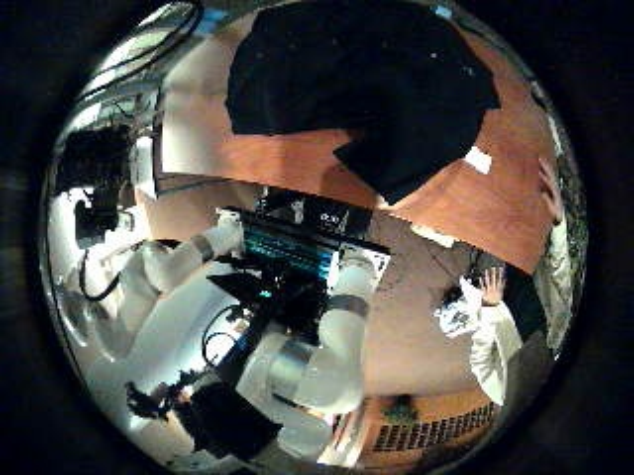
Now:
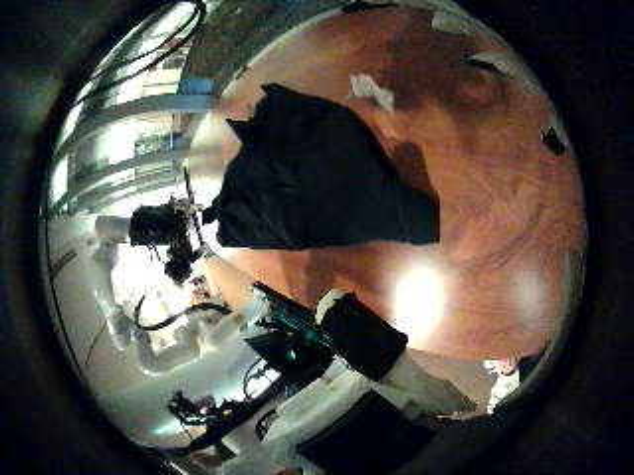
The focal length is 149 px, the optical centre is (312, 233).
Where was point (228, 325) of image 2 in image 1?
[188, 252]
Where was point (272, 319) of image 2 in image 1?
[242, 254]
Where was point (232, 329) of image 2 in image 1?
[193, 257]
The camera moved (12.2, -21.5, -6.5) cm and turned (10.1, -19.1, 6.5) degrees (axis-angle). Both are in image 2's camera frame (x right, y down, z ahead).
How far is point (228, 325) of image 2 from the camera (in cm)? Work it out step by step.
In image 1: (188, 252)
Lens distortion: too large to triangulate
Depth by eye ≈ 49.0 cm
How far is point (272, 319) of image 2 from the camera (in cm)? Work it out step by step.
In image 1: (242, 254)
Lens distortion: too large to triangulate
Depth by eye ≈ 64.8 cm
